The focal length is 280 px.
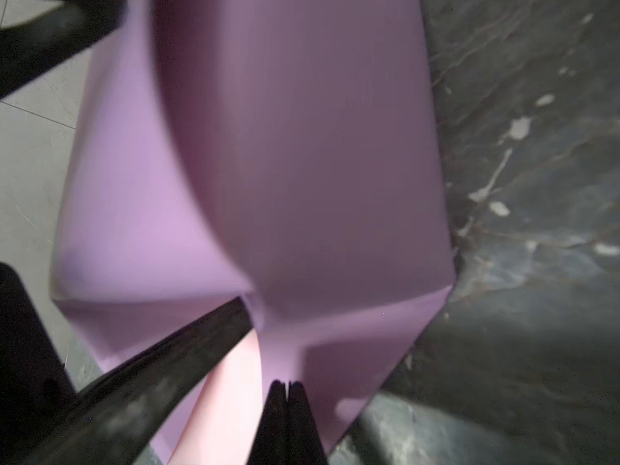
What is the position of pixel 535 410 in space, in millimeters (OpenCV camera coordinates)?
(51, 38, 66)

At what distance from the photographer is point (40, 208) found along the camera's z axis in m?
0.488

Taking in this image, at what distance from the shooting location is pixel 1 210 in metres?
0.449

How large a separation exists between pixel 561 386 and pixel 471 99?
73 millimetres

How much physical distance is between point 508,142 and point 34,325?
0.155 meters

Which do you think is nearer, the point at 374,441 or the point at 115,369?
the point at 115,369

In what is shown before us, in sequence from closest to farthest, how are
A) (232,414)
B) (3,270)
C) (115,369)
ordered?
1. (115,369)
2. (3,270)
3. (232,414)

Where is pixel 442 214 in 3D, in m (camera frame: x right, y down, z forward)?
(0.039, -0.005, 0.085)

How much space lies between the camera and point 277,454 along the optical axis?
6.2 cm

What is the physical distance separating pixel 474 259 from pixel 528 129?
34 millimetres

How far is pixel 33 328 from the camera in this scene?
0.085m

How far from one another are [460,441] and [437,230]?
0.052m

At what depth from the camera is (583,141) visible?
0.227 ft

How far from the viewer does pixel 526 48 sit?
0.080 meters

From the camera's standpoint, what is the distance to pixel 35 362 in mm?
82

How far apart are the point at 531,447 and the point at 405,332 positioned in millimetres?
34

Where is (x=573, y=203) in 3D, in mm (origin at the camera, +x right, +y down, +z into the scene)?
(60, -6, 68)

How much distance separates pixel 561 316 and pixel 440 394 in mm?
34

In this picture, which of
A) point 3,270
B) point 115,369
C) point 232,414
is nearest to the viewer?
point 115,369

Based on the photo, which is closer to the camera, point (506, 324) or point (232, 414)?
point (506, 324)

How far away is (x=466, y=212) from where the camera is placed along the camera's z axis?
0.082 metres

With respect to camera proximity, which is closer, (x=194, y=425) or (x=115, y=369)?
(x=115, y=369)

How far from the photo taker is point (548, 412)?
65 mm
